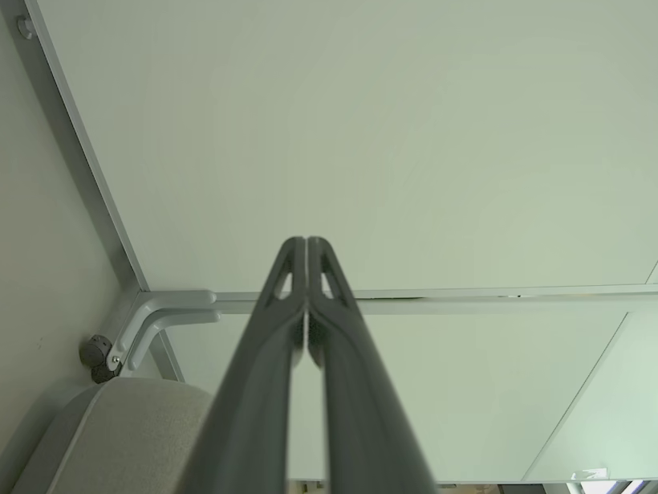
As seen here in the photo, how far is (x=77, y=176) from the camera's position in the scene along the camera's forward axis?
2.472 feet

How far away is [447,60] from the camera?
61.3 cm

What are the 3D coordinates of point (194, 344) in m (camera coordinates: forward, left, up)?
(1.051, 0.362, -0.266)

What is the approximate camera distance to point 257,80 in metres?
0.623

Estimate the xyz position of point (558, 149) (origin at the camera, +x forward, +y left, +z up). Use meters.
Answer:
(0.709, -0.400, 0.171)

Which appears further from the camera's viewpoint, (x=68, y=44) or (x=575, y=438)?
(x=575, y=438)

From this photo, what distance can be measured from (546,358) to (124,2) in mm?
1218

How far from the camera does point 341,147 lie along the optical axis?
703mm

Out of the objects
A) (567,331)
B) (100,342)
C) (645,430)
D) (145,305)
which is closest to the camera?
(100,342)

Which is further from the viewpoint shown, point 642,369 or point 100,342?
point 642,369

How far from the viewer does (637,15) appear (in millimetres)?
571

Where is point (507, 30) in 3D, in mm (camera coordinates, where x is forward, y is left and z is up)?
(585, -265, 320)

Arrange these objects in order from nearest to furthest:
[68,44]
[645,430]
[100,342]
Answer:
1. [68,44]
2. [100,342]
3. [645,430]

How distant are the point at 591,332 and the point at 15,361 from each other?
1.229 meters

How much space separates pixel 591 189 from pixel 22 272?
40.18 inches

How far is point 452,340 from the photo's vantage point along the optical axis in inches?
40.79

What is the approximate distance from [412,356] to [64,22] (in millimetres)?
1033

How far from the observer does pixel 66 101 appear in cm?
63.0

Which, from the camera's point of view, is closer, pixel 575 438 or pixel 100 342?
pixel 100 342

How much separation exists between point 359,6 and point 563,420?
1.309 metres

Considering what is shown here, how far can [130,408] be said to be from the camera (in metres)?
0.627

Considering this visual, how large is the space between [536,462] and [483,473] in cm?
18.6

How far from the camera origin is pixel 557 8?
56.4 centimetres
